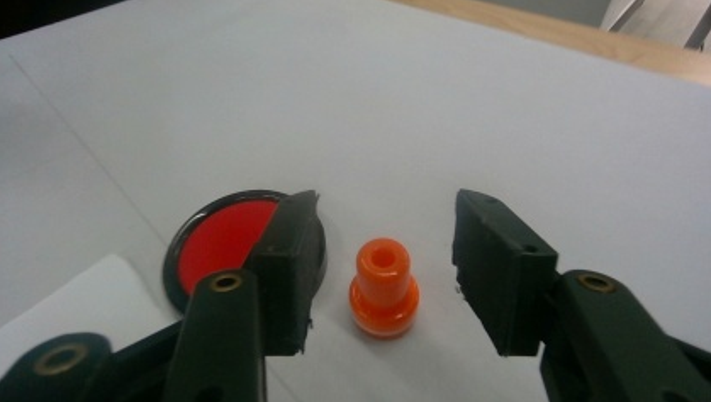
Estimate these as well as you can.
[request] Let me know whether the point at column 17, row 87 is farther from the camera than 72 cm. Answer yes or no.
[reply] no
[request] Depth of the point at column 703, row 172 from the viewer?
[reply] 18.5 cm
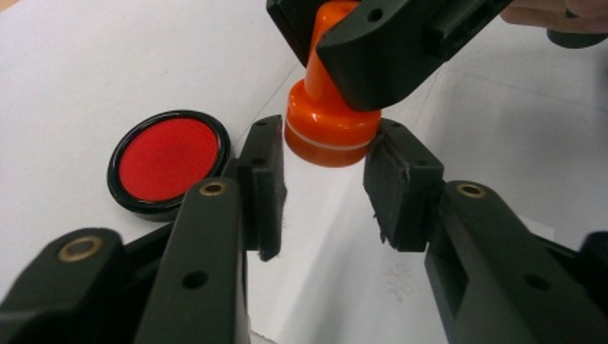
[request] Let me know whether the point at column 270, row 181 is farther from the camera than 10 cm. Answer yes or no.
[reply] no
[request] Depth of the point at column 109, row 73 from the viewer?
[reply] 23.5 cm
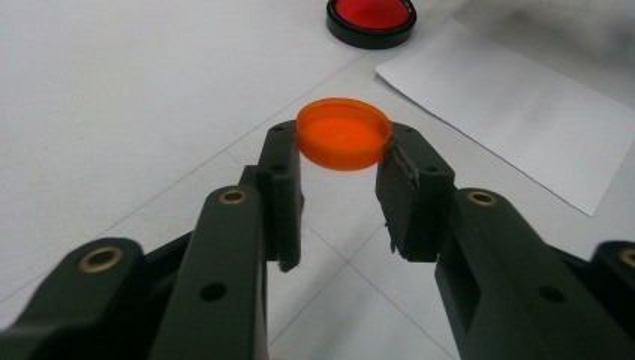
[request] Let me know whether the point at column 277, row 218 is farther from the camera than 3.6 cm. Answer yes or no.
[reply] yes
[request] Depth of the point at column 352, row 320 from the viewer?
[reply] 13.8 cm
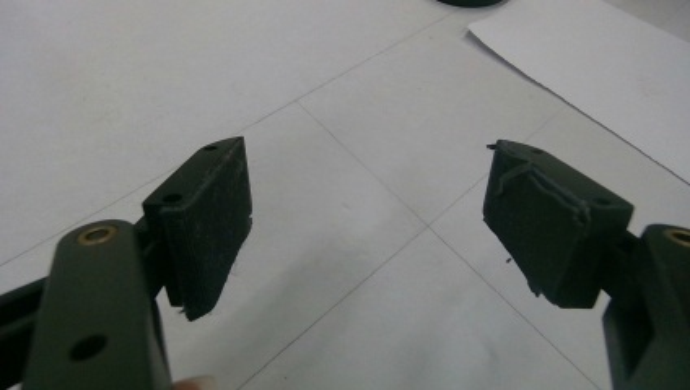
[request] Let me know whether the point at column 313, row 160 is farther from the camera than 30 cm. Answer yes or no.
[reply] no
[request] Depth of the point at column 243, row 283 from the viewer?
[reply] 13.1 cm
